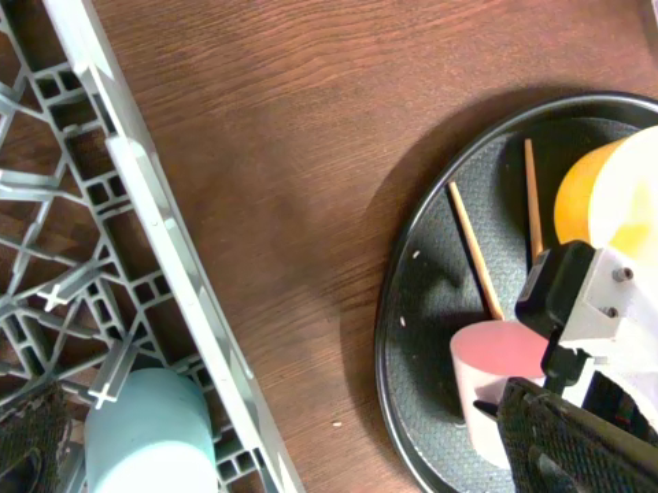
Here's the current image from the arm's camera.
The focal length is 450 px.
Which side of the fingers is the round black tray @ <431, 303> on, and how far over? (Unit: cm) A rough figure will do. Right: 11 centimeters.
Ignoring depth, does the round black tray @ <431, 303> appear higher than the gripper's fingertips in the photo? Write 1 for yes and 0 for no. 1.
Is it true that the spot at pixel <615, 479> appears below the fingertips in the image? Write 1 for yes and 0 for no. 1.
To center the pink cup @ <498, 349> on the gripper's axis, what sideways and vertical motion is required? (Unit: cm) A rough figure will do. Right: 14 centimeters / down: 12 centimeters.
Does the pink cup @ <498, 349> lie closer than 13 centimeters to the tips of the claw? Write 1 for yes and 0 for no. 0
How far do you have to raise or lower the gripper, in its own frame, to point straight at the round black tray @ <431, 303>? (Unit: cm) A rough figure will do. Down: 11 centimeters.
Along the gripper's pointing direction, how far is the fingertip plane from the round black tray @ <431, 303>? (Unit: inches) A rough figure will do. 8 inches.
